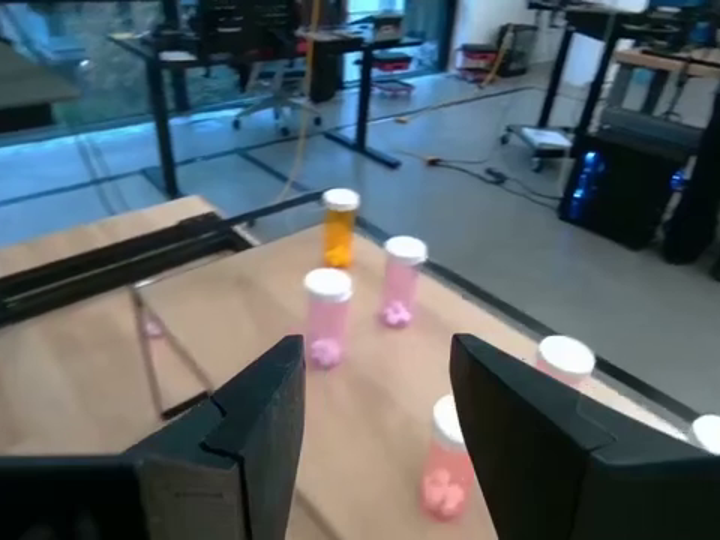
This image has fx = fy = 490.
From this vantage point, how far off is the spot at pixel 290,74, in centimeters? 342 cm
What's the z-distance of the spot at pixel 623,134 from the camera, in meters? 2.46 m
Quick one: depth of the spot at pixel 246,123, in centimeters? 362 cm
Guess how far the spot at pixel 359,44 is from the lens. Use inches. 101 in
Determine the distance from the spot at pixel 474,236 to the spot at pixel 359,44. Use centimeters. 118 cm
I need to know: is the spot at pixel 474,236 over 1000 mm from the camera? yes
